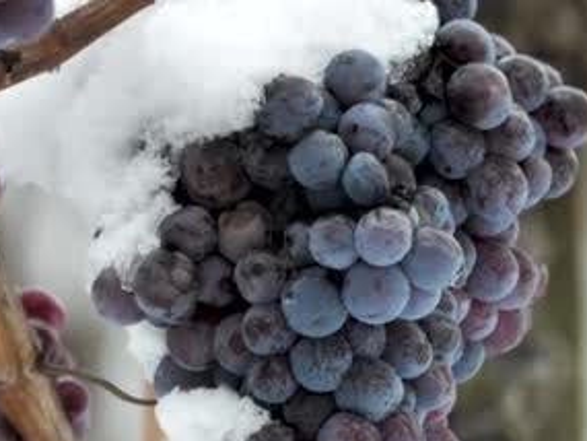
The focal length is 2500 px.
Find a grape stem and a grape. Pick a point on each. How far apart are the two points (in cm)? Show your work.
Grape stem: pixel (97, 384), depth ~ 57.6 cm
Grape: pixel (165, 287), depth ~ 51.7 cm
Offset across the image ~ 2.9 cm
Depth offset = 57.6 - 51.7 = 5.9 cm
Straight-line distance = sqrt(offset across the image**2 + depth offset**2) = sqrt(2.9**2 + 5.9**2) = 6.6 cm
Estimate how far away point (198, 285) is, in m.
0.52
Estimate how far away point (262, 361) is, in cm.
51.9
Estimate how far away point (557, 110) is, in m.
0.54
